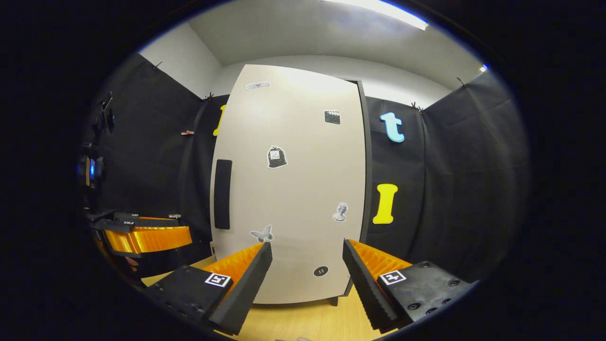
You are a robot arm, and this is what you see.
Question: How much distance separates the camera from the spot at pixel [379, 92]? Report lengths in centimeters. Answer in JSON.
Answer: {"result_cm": 112.2}

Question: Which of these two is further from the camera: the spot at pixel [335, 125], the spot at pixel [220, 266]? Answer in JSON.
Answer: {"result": "spot at pixel [335, 125]"}

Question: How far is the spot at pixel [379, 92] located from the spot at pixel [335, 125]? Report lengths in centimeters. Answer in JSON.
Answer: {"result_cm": 124.8}

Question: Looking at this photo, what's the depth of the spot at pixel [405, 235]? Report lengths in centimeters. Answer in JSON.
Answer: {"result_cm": 84.9}

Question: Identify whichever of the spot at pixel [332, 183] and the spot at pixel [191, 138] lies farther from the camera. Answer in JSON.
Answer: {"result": "spot at pixel [191, 138]"}

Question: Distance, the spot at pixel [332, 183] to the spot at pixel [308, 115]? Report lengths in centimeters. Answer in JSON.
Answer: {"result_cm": 19.2}

